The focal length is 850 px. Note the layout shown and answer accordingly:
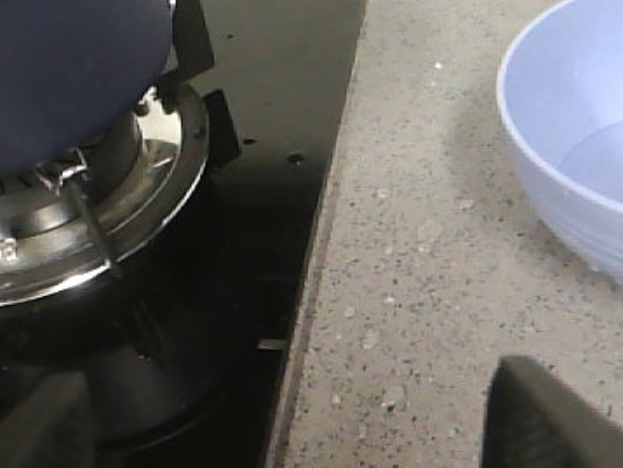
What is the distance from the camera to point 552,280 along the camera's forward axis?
0.344 metres

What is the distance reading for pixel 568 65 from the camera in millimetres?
364

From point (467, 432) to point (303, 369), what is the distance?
0.066 m

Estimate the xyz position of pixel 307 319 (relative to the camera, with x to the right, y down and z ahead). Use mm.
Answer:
(-2, 35, 350)

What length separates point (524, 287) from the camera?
343mm

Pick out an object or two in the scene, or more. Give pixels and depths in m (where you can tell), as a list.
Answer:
- speckled stone counter (425, 232): 0.372 m
- black glass hob (253, 247)
- burner grate (26, 232): 0.383 m

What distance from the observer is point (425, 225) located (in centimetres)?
37.6

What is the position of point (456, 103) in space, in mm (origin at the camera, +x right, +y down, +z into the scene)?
(74, -66, 432)

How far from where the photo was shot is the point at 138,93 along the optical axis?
354mm

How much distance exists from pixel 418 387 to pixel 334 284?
61 millimetres

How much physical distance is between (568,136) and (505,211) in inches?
1.67

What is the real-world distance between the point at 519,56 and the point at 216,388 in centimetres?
17.5

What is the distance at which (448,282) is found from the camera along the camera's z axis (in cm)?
35.1

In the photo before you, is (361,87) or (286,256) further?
(361,87)

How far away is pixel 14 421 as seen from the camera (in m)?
0.097

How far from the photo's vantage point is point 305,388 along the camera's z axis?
1.073 ft

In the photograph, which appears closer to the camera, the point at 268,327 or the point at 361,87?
the point at 268,327

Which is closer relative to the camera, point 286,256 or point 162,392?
point 162,392
